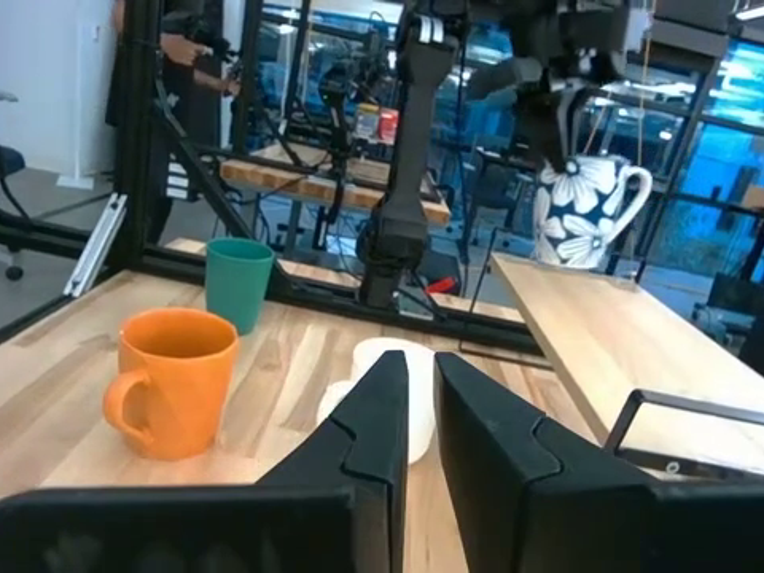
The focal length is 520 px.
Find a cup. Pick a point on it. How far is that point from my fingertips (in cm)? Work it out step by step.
Where the fingertips would meet: pixel (432, 370), depth: about 10.9 cm
Cup: pixel (164, 403), depth: about 37.6 cm
Forward = object depth - fingertip depth = 37.6 - 10.9 = 26.7 cm
Right of the fingertips: about -16.9 cm
Down from the fingertips: about 7.0 cm
Distance = sqrt(forward^2 + right^2 + down^2) = sqrt(26.7^2 + (-16.9)^2 + 7.0^2) = 32.4 cm
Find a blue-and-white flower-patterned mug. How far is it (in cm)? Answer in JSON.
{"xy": [581, 222], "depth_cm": 53.1}
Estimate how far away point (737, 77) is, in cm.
452.5
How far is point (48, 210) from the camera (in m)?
3.122
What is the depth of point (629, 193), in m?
0.544
